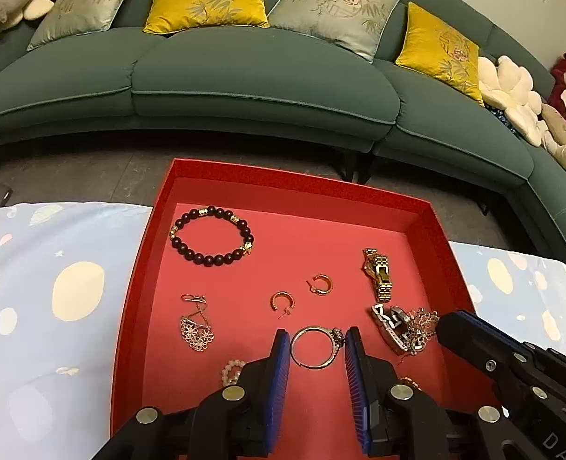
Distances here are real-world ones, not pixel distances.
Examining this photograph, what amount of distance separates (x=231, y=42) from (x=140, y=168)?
1.538ft

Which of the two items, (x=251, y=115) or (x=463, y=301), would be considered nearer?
(x=463, y=301)

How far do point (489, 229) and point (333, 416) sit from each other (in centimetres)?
126.2

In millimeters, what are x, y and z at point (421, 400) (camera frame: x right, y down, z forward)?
(38, 47, 63)

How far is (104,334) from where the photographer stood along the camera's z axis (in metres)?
0.164

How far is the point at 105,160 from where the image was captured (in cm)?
83.4

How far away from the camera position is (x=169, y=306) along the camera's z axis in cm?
18.8

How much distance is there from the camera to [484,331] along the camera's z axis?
10.4 centimetres

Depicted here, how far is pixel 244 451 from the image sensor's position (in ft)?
0.202

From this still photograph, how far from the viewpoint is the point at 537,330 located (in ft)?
0.796

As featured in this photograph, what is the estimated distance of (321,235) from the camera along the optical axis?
26.2 centimetres

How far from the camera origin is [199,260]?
0.213 m

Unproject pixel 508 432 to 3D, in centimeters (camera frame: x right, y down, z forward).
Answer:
(5.6, 5.0, 4.2)

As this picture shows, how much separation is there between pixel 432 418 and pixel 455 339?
0.242ft

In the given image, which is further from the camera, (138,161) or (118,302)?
(138,161)

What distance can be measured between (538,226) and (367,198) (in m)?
1.039

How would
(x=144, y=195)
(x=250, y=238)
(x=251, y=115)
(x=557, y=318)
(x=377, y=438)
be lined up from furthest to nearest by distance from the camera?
1. (x=144, y=195)
2. (x=251, y=115)
3. (x=557, y=318)
4. (x=250, y=238)
5. (x=377, y=438)

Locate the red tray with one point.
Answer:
(168, 197)
